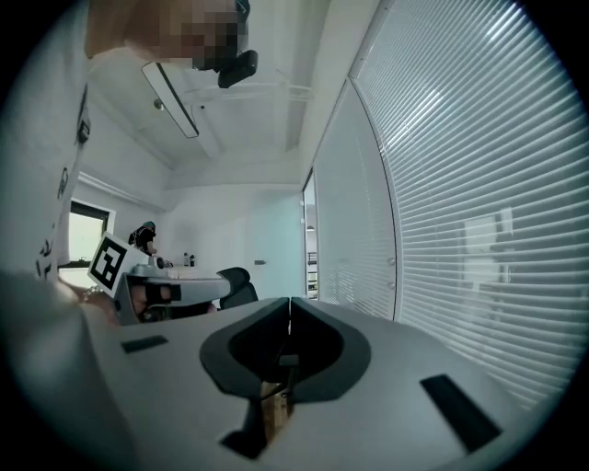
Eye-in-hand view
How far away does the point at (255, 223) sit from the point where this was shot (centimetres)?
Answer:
250.7 centimetres
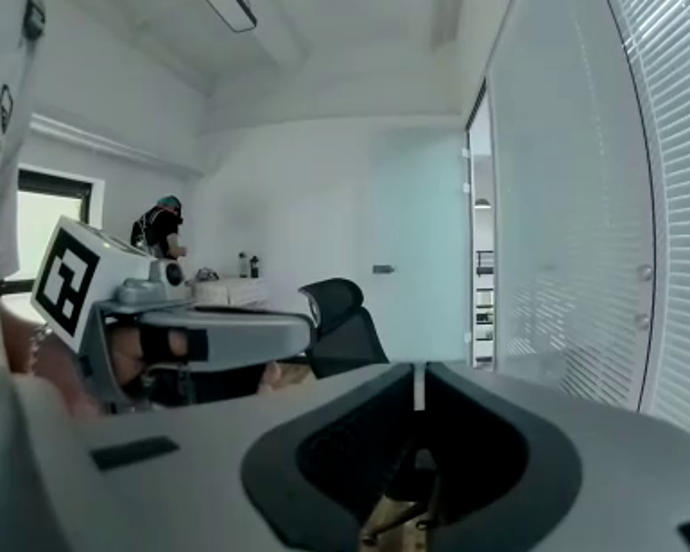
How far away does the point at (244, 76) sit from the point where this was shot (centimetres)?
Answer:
281.4 centimetres
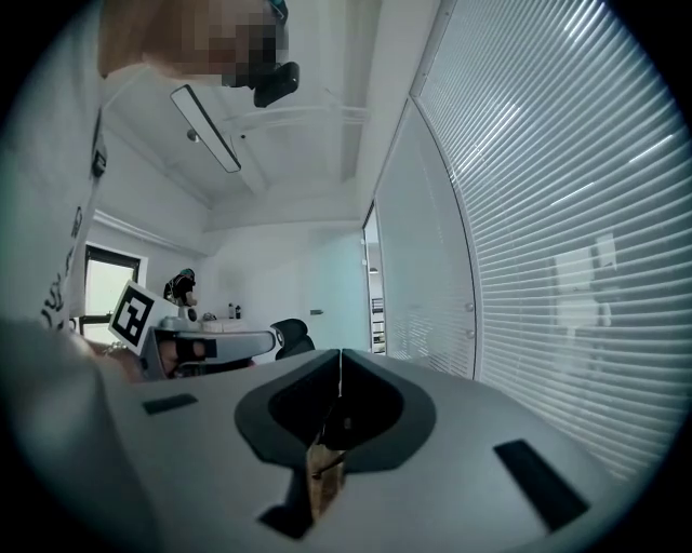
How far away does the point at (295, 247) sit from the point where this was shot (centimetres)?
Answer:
261.9 centimetres
